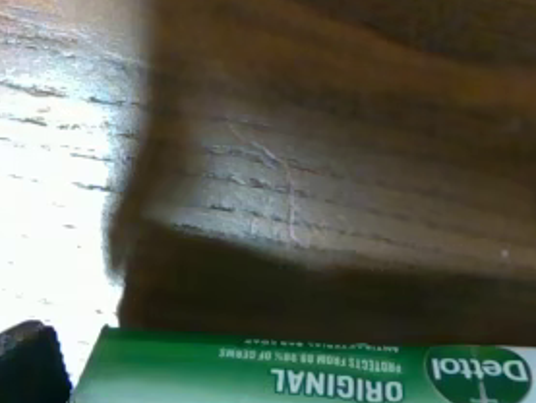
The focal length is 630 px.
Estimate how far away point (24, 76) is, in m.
0.098
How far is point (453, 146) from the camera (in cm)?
10.4
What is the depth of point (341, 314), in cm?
11.4
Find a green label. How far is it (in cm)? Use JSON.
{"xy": [478, 374], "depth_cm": 9.6}
